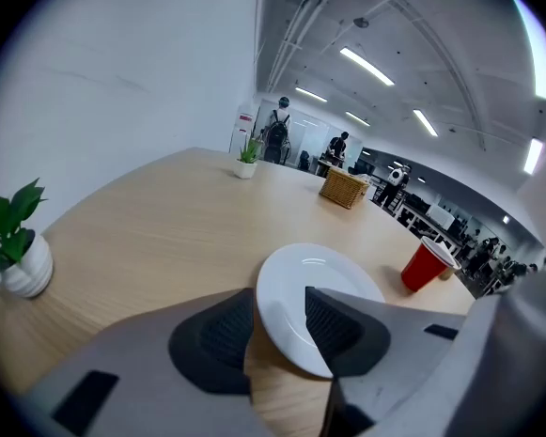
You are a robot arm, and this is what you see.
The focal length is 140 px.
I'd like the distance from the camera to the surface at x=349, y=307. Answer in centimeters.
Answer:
I'd estimate 5.6 centimeters.
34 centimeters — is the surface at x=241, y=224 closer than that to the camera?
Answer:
Yes
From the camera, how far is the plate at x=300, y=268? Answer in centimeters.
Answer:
Somewhere near 16.6 centimeters.
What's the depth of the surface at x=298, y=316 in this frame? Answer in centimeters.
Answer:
Around 11.0 centimeters.
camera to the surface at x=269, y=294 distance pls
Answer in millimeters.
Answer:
Approximately 120 millimeters.
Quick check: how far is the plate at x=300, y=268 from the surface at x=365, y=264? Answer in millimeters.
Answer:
Close to 129 millimeters.
